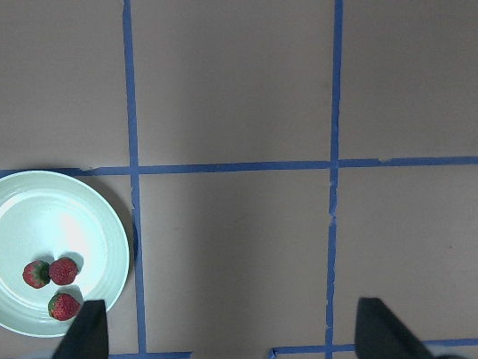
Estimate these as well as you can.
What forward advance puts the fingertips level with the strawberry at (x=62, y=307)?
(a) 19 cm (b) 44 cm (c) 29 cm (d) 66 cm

c

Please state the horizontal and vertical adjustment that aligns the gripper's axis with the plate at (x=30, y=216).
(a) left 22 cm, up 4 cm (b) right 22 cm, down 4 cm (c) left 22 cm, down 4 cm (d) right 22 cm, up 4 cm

c

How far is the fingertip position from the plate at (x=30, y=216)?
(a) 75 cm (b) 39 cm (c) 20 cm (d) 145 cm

b

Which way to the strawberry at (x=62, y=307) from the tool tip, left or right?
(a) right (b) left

b

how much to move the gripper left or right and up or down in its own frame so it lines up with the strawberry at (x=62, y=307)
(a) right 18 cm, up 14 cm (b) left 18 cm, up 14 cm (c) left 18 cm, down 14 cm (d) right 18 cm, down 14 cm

c

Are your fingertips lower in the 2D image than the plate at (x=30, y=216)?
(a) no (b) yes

b

